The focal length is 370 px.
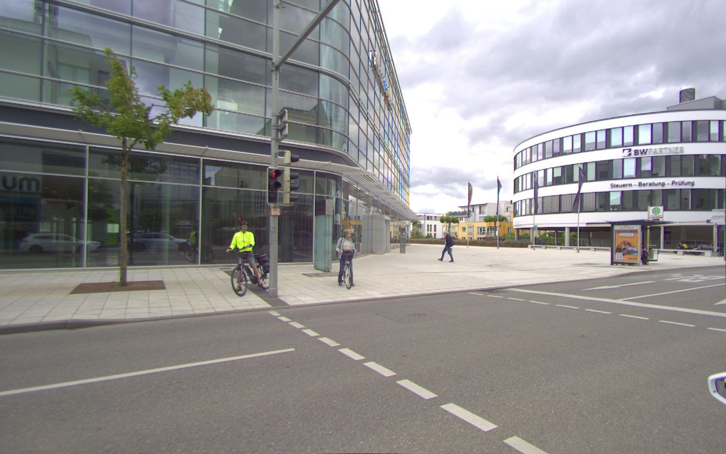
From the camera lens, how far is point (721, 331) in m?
5.89

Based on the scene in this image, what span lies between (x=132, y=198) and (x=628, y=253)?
24.1 metres

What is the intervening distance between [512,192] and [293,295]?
57421 millimetres

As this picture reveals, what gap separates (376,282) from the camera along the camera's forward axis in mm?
11564

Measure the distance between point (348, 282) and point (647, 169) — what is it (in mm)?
46563

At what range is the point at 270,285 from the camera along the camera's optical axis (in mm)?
9361

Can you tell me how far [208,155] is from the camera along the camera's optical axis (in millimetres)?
14725

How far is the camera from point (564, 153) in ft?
160

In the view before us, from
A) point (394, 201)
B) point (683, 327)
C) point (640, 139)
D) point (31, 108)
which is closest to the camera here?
point (683, 327)

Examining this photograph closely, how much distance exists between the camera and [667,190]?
4626 centimetres

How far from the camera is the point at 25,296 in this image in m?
8.06

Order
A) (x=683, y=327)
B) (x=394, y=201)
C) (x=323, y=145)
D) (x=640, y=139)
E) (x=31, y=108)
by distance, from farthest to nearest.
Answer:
(x=640, y=139) → (x=394, y=201) → (x=323, y=145) → (x=31, y=108) → (x=683, y=327)

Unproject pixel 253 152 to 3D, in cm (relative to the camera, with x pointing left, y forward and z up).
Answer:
(420, 1394, 277)

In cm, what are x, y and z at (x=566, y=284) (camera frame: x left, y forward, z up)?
(-666, 1239, -174)

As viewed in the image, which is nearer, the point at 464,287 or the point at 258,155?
the point at 464,287

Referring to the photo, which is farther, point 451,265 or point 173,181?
point 451,265

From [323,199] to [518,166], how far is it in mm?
50220

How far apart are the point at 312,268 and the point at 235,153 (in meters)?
5.14

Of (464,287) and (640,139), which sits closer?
(464,287)

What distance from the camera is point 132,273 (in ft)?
39.7

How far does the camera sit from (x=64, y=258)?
40.8 feet

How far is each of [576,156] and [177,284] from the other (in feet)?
164

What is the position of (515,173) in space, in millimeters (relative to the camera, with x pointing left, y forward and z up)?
(-23588, 58501, 8519)
